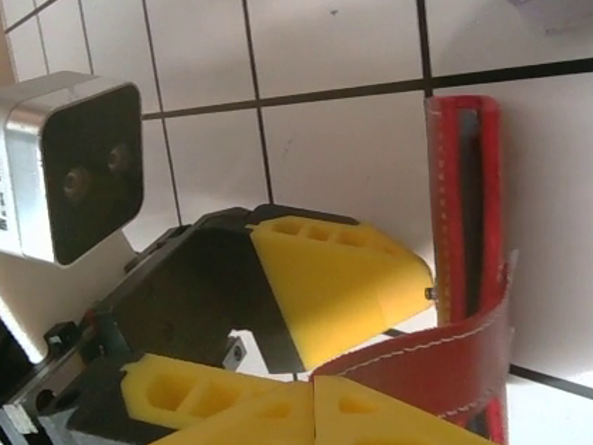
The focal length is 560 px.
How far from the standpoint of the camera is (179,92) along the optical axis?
0.323 metres

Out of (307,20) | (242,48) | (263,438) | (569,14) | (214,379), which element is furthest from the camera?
(242,48)

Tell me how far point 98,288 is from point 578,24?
0.162m

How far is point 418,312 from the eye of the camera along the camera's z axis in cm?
18.5

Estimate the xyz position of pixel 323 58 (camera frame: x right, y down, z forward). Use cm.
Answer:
(1.1, -6.7, 22.8)

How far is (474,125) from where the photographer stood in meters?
0.165

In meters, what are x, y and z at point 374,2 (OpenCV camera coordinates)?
(0.029, -0.081, 0.201)

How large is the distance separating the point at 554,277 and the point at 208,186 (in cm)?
20.1

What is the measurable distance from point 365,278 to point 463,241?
3.5 centimetres

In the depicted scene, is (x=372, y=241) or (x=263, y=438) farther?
(x=372, y=241)

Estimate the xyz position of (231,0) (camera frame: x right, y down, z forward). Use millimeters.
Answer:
(-31, -107, 265)

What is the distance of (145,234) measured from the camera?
0.407 metres

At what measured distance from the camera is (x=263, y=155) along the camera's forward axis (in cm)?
27.5

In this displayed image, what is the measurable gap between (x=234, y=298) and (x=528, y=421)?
0.112m

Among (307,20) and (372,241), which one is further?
(307,20)

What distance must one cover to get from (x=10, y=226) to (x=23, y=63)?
1.519ft

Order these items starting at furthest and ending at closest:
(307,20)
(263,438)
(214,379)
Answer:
(307,20) → (214,379) → (263,438)

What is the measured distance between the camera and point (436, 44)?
186mm

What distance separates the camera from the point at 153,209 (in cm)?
38.7

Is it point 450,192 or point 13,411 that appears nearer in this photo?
point 13,411

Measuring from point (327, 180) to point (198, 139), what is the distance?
106 mm

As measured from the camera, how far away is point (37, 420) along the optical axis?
141 mm

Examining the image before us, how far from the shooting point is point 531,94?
0.166 m
